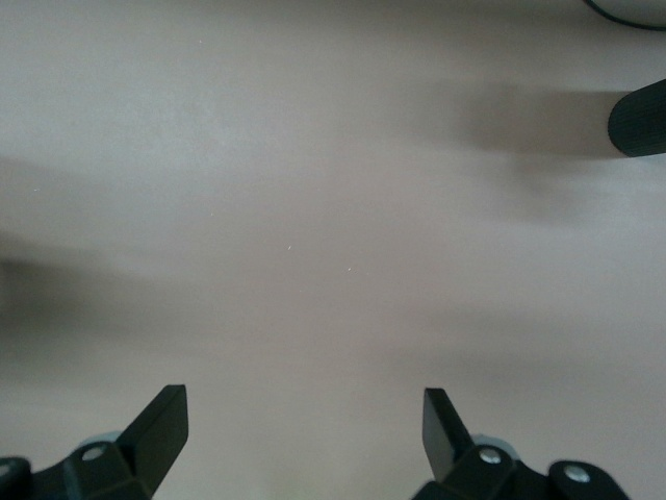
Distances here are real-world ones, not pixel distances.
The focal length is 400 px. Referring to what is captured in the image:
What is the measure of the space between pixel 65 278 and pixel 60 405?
0.725 feet

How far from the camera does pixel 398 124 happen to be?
1.975 feet

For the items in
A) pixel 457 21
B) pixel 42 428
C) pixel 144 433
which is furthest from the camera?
pixel 42 428

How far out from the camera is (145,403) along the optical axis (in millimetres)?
671

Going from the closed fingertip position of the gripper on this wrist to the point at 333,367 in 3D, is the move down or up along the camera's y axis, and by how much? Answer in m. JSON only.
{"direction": "down", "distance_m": 0.128}

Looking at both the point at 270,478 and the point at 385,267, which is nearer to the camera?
the point at 385,267

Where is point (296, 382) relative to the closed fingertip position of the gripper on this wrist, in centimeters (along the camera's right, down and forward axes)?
(-5.4, 15.5, 49.5)

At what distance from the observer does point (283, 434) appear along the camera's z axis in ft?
2.206

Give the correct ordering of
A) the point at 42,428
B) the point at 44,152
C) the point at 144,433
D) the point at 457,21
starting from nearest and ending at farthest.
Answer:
the point at 144,433, the point at 457,21, the point at 44,152, the point at 42,428

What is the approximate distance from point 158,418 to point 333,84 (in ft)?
1.840

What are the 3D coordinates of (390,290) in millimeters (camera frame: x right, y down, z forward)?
(87, 61, 635)

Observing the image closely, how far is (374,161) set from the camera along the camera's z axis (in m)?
0.610

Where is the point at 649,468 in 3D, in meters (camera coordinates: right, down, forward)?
(0.520, 0.358, 0.663)

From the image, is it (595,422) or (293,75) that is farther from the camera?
(595,422)

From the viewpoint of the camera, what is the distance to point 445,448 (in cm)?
11.9

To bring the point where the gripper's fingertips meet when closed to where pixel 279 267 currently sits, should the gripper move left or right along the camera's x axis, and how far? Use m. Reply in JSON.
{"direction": "left", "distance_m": 0.078}

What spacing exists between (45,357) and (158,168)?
0.374 metres

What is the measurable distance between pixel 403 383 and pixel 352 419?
0.104 meters

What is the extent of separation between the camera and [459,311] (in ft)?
2.089

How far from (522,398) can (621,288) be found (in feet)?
0.766

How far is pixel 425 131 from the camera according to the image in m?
0.602

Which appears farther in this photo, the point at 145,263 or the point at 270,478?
the point at 270,478

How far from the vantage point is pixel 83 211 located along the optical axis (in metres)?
0.630

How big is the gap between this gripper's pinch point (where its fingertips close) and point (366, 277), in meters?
0.474

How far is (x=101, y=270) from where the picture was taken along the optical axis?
642 millimetres

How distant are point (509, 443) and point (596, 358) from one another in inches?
7.77

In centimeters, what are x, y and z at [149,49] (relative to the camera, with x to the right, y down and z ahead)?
(-27.8, -30.2, 59.6)
